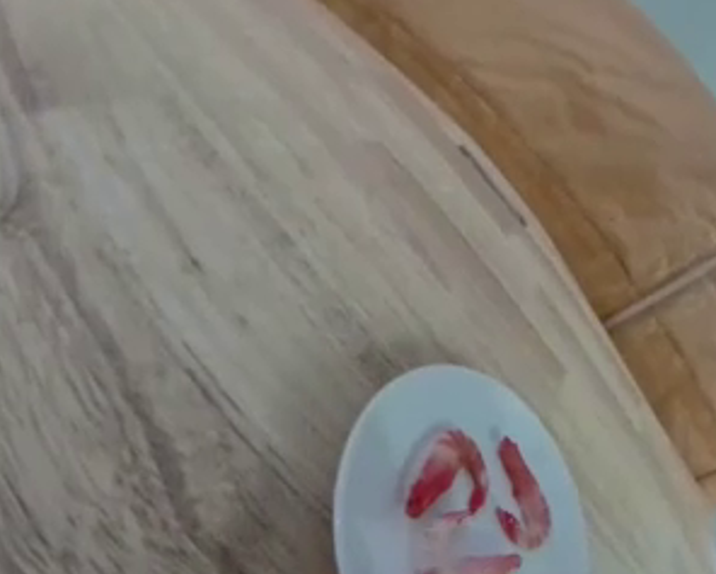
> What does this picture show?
A white plate with a few curved red and whitish pieces on it sits on a pale wood-grain table, with brown tiles beyond the table's edge.
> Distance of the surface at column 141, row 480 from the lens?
94 mm.
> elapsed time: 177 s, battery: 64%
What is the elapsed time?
177 s
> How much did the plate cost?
The photo can't tell me its price.
